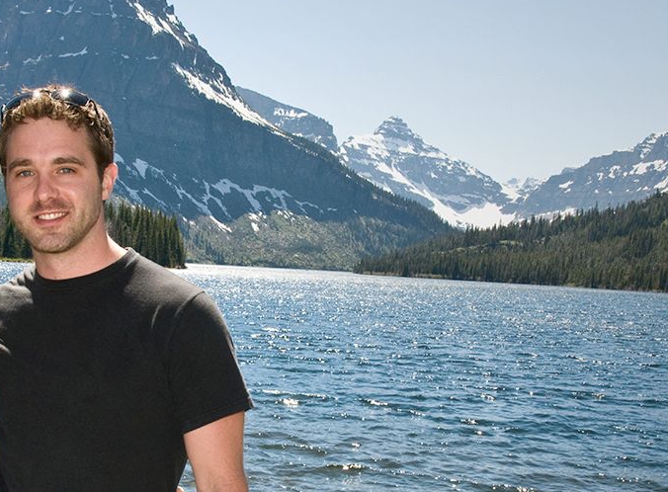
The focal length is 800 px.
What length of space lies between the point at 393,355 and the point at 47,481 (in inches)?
2058

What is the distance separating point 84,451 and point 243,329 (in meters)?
64.2

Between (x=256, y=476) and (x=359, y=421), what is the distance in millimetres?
10181

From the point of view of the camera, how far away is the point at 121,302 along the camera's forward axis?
13.1ft

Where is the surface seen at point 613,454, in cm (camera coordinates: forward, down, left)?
(2580, 669, -888)

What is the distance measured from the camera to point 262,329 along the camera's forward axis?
68905 mm

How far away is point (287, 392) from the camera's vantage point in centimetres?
3435

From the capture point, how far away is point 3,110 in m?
4.37

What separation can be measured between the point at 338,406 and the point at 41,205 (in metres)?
28.6

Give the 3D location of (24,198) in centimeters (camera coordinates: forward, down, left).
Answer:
(413, -25, 163)

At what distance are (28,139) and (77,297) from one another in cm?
90

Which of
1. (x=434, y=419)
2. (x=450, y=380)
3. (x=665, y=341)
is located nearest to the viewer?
(x=434, y=419)

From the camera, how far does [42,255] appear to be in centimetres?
418

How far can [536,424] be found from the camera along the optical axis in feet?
102

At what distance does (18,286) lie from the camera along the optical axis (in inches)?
166

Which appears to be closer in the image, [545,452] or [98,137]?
[98,137]

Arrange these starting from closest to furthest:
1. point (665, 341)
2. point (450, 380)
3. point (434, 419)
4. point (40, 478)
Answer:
point (40, 478) < point (434, 419) < point (450, 380) < point (665, 341)

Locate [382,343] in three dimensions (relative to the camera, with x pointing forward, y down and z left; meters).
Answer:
(64.29, 7.86, -3.90)

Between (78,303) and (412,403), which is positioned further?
(412,403)

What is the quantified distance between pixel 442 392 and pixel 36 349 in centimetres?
3549

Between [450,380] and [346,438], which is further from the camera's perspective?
[450,380]

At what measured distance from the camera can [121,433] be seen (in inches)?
152

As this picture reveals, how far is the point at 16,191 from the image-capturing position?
4.21 m
